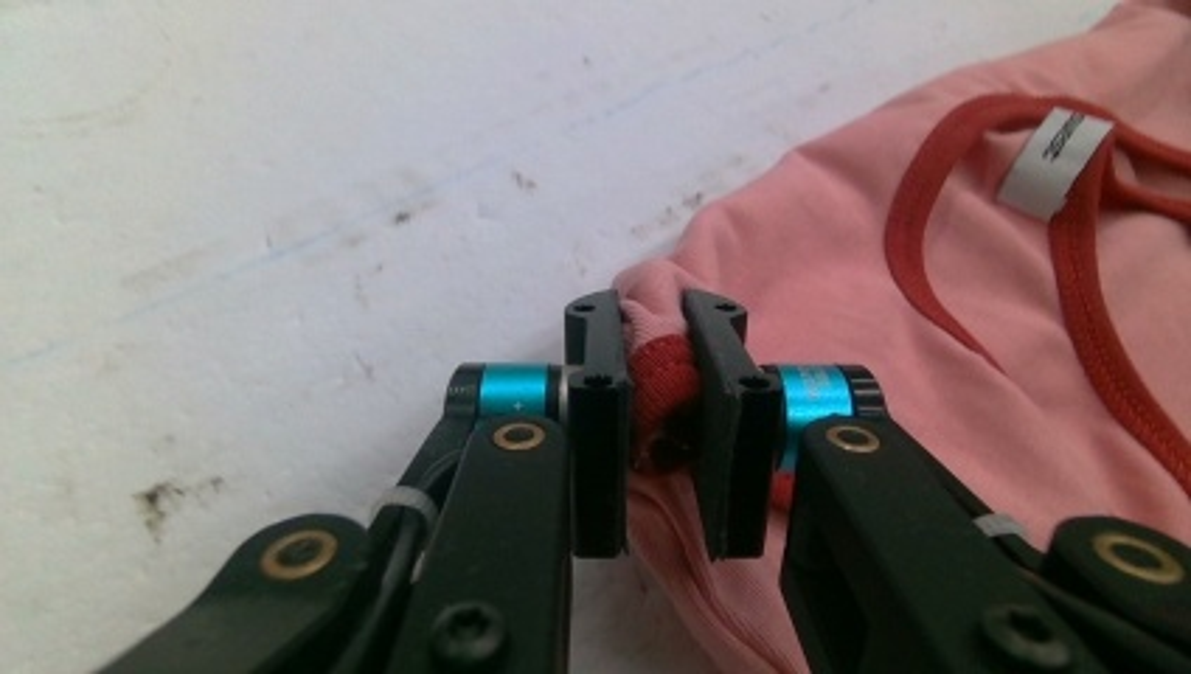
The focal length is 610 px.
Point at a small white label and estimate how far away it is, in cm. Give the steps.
Pixel: (1066, 141)
Opposite edges: (1022, 210), (1083, 112)
Size in the image = sqrt((1083 - 1022)^2 + (210 - 112)^2) = 115 px
Physical size ≈ 3.1 cm
Distance = focal length * physical size / size in the image = 610 * 3.1 / 115 = 16.4 cm
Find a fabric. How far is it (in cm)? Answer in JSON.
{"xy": [1009, 315], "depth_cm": 14.9}
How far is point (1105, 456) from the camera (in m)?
0.126
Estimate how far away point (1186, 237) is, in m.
0.179
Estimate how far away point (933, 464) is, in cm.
7.3
